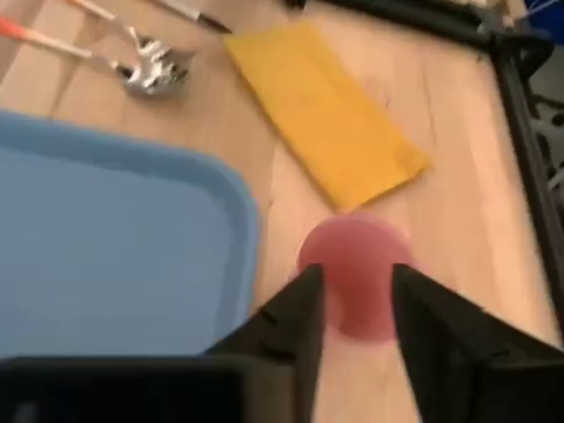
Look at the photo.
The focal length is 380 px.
The real-world distance between pixel x=554, y=109 and pixel x=29, y=80 is approximately 235.4 cm.
Pixel x=128, y=193 lies at roughly 30.6 cm from the camera.
From where the picture was taken, pixel x=99, y=275 is about 27.7 cm away.
Depth-wise, of pixel x=29, y=80 and pixel x=532, y=148, the nearer is pixel x=29, y=80.
The straight-line distance between pixel x=532, y=148 and pixel x=99, y=275 is 47.1 cm.
Along the camera's viewing axis, pixel x=554, y=109 is 191.6 cm out.
From the look of it, pixel x=228, y=217 is 31.6 cm from the camera.
